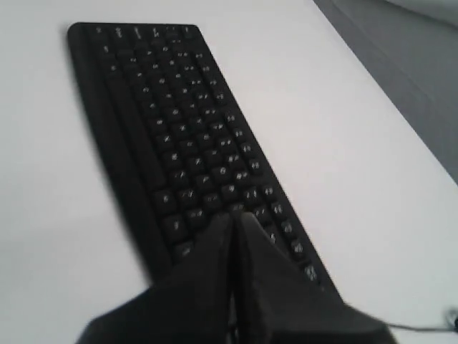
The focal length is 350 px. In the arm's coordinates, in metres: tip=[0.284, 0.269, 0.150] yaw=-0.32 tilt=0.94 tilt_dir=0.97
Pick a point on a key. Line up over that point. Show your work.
Key: pixel (174, 228)
Where the gripper would land: (140, 314)
Error right in the image ≈ 0.013 m
Error up in the image ≈ 0.058 m
Image right, in the arm's axes = (cos(yaw), sin(yaw)) = (cos(-0.32), sin(-0.32)) = (0.949, -0.315)
Image up, in the arm's axes = (-sin(yaw), cos(yaw)) = (0.315, 0.949)
Move = error right · image right + error up · image up = 0.013 · (0.949, -0.315) + 0.058 · (0.315, 0.949) = (0.031, 0.051) m
Goal = tip + move = (0.284, 0.269) + (0.031, 0.051) = (0.315, 0.320) m
Length of the move = √(0.031² + 0.051²) = 0.060 m
Lined up before the move (within 0.02 m)? 0.060 ≥ 0.02, so no
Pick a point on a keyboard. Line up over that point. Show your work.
Keyboard: pixel (184, 161)
Where the gripper would land: (140, 314)
Error right in the image ≈ 0.018 m
Error up in the image ≈ 0.121 m
Image right, in the arm's axes = (cos(yaw), sin(yaw)) = (cos(-0.32), sin(-0.32)) = (0.949, -0.315)
Image up, in the arm's axes = (-sin(yaw), cos(yaw)) = (0.315, 0.949)
Move = error right · image right + error up · image up = 0.018 · (0.949, -0.315) + 0.121 · (0.315, 0.949) = (0.055, 0.109) m
Goal = tip + move = (0.284, 0.269) + (0.055, 0.109) = (0.339, 0.378) m
Length of the move = √(0.055² + 0.109²) = 0.122 m
Lined up before the move (within 0.02 m)? 0.122 ≥ 0.02, so no
